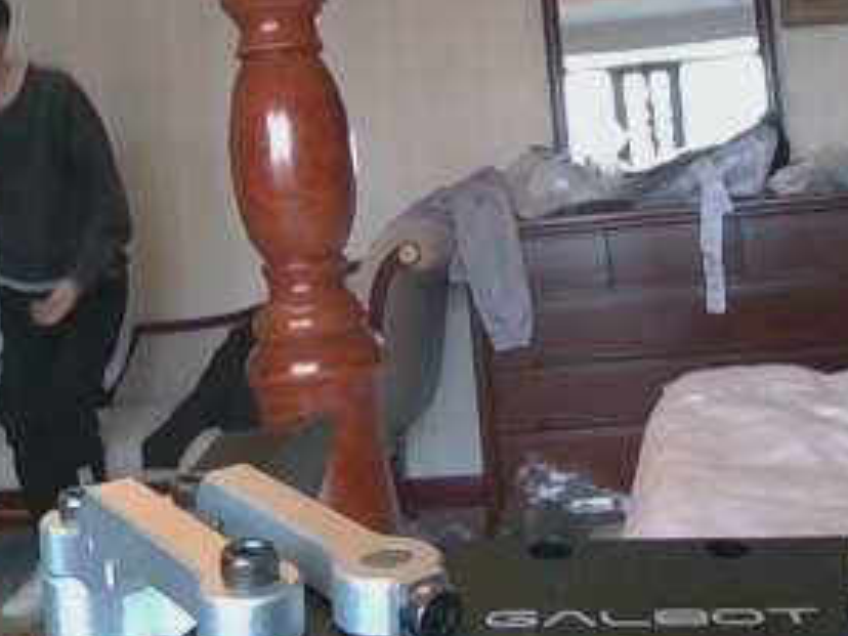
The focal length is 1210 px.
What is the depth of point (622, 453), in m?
3.294
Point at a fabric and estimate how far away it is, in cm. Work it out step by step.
Position in the image: (41, 173)
Opposite edges: (10, 101), (83, 287)
Span in the image = √((83 − 10)² + (287 − 101)²) = 200 px
Physical span ≈ 50.3 cm
Distance from the camera = focal length × physical span / span in the image = 1210 × 50.3 / 200 = 304.3 cm
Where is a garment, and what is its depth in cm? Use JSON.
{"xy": [56, 364], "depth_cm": 302.5}
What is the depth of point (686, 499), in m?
1.120
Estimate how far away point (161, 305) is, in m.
3.983
